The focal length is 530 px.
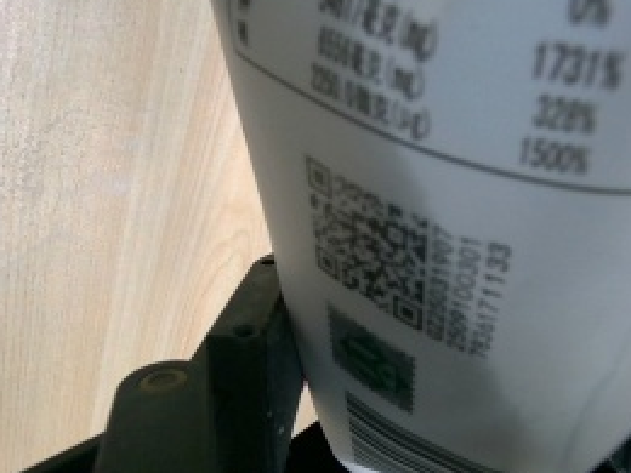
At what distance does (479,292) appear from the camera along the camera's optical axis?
0.190 ft

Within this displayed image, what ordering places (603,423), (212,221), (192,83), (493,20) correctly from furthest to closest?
(212,221)
(192,83)
(603,423)
(493,20)

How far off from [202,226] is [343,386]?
17.5 centimetres

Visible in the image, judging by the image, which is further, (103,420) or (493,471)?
(103,420)

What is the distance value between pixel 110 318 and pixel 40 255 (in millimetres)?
47

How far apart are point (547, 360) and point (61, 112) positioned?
16.8cm

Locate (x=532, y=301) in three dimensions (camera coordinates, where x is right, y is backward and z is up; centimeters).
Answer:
(2.4, -5.6, -0.7)

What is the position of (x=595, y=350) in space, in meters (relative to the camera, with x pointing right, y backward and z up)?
(0.033, -0.058, -0.013)

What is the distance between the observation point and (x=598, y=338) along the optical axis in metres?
0.06

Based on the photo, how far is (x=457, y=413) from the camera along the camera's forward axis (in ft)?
0.24

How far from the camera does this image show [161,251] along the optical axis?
236mm

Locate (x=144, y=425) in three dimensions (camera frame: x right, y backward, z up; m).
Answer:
(-0.020, -0.064, -0.022)

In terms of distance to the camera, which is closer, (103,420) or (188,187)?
(188,187)

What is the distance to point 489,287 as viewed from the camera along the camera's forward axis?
0.187ft

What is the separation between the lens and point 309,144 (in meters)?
0.06

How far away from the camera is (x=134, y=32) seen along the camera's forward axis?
0.18 metres

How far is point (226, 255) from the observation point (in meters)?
0.27

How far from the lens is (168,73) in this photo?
19.9 centimetres

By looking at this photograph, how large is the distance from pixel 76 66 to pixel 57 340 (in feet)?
0.35

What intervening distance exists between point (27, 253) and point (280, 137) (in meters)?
0.16

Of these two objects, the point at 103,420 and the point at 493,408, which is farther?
the point at 103,420

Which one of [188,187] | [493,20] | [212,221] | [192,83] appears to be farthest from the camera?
[212,221]

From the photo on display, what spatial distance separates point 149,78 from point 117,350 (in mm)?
121
